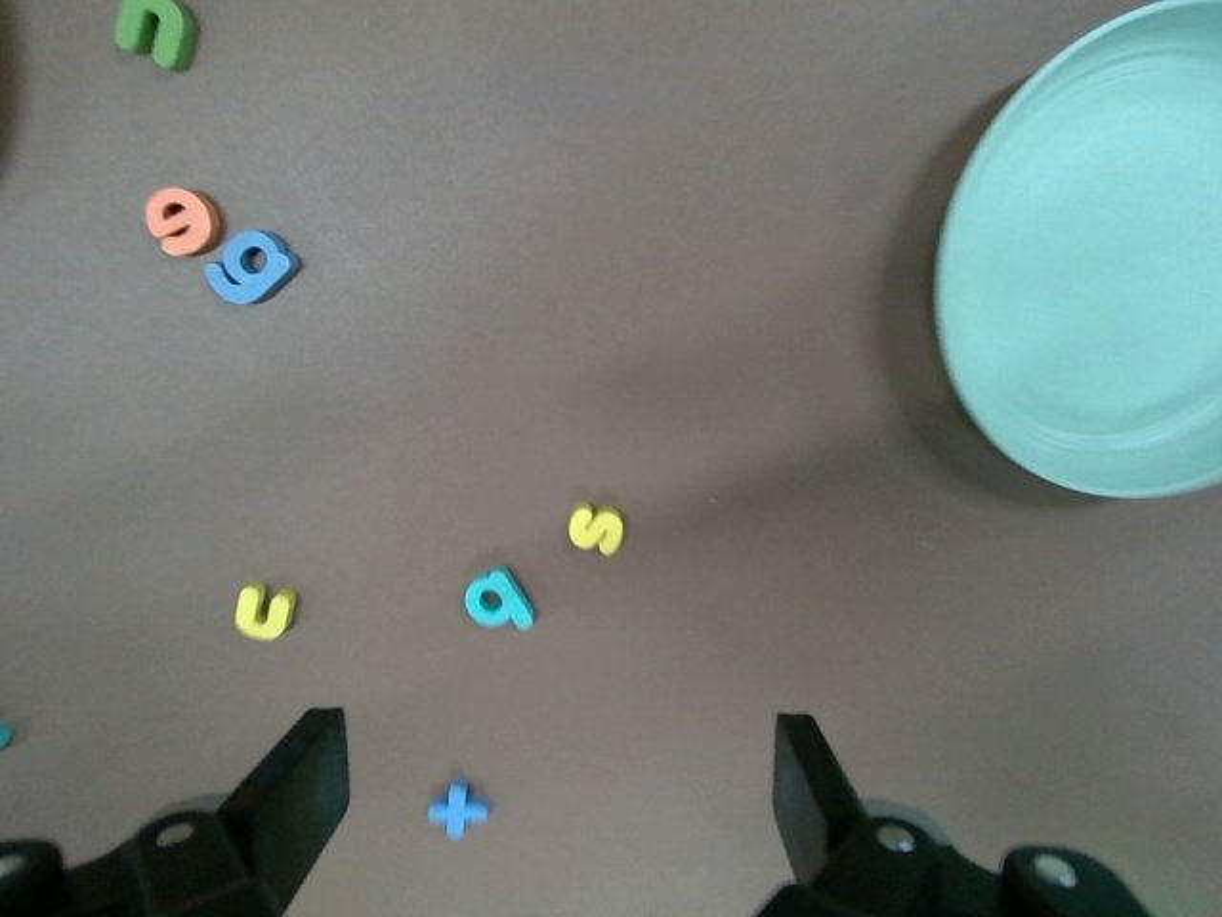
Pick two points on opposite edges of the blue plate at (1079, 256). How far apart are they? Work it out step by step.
Real span ≈ 18.1 cm
Edges: (1078, 42), (1078, 490)
Span in pixels = 490 - 42 = 448 px
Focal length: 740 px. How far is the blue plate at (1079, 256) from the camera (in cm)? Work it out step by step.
Depth = focal length · real span / span in pixels = 740 · 18.1 / 448 = 29.9 cm
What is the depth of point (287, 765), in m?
0.125
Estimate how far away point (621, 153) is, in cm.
30.6
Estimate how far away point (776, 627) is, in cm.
36.5
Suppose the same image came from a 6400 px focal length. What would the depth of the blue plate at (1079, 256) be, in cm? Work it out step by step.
Depth = focal length · real span / span in pixels = 6400 · 18.1 / 448 = 258.6 cm
